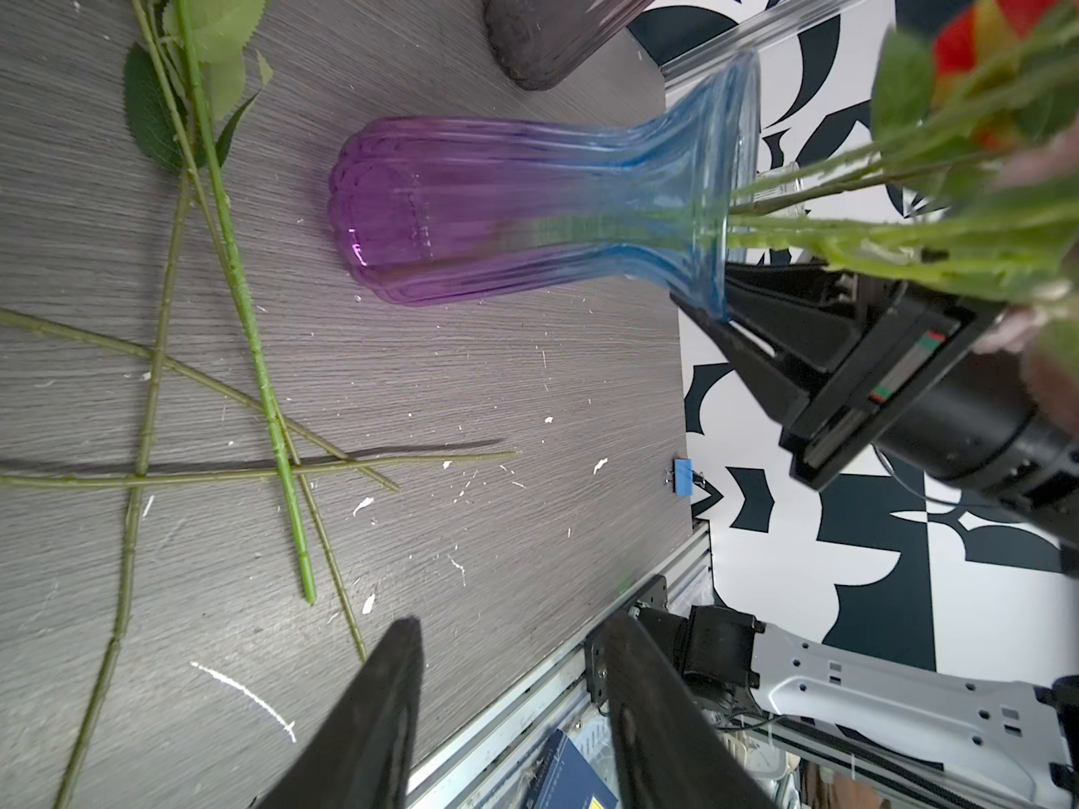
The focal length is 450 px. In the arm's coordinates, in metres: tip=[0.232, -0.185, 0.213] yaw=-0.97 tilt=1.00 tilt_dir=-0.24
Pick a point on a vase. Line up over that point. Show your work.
Vase: at (545, 35)
Spot straight below the gripper: (197, 534)
Gap right in the picture ≈ 0.209 m
Gap up in the picture ≈ 0.369 m
Picture right, in the arm's axes = (cos(yaw), sin(yaw)) = (cos(-0.97), sin(-0.97)) = (0.565, -0.825)
Picture up, in the arm's axes = (-sin(yaw), cos(yaw)) = (0.825, 0.565)
Move = gap right × picture right + gap up × picture up = 0.209 × (0.565, -0.825) + 0.369 × (0.825, 0.565) = (0.423, 0.036) m
Target = tip + move = (0.232, -0.185) + (0.423, 0.036) = (0.655, -0.149) m
Distance to move = √(0.423² + 0.036²) = 0.425 m
Lined up before the move (within 0.02 m)? 0.425 ≥ 0.02, so no
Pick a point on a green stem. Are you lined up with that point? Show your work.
Green stem: at (181, 206)
Spot straight below the gripper: (197, 534)
Gap right in the picture ≈ -0.024 m
Gap up in the picture ≈ 0.146 m
Picture right, in the arm's axes = (cos(yaw), sin(yaw)) = (cos(-0.97), sin(-0.97)) = (0.565, -0.825)
Picture up, in the arm's axes = (-sin(yaw), cos(yaw)) = (0.825, 0.565)
Move = gap right × picture right + gap up × picture up = -0.024 × (0.565, -0.825) + 0.146 × (0.825, 0.565) = (0.107, 0.102) m
Target = tip + move = (0.232, -0.185) + (0.107, 0.102) = (0.339, -0.083) m
Distance to move = √(0.107² + 0.102²) = 0.148 m
Lined up (within 0.02 m)? 0.148 ≥ 0.02, so no
